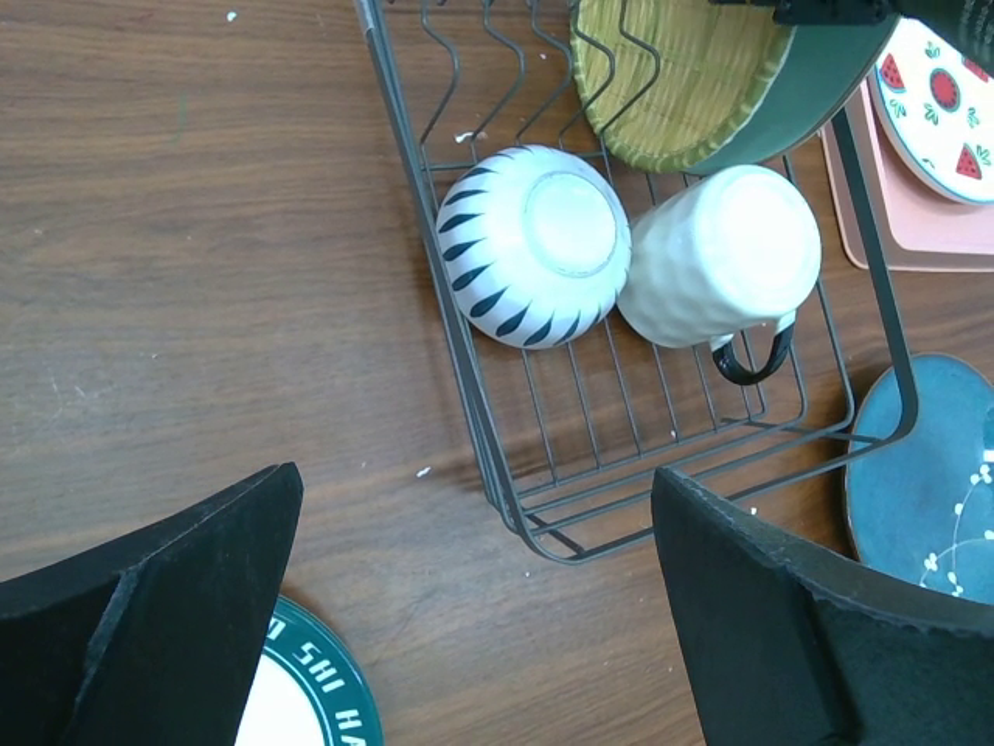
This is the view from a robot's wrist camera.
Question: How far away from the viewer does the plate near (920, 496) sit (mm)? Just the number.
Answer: 477

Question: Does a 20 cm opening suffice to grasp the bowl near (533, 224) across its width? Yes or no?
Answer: Yes.

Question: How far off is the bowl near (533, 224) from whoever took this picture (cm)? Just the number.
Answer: 29.9

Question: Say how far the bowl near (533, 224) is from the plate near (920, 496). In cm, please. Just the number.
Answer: 40.0

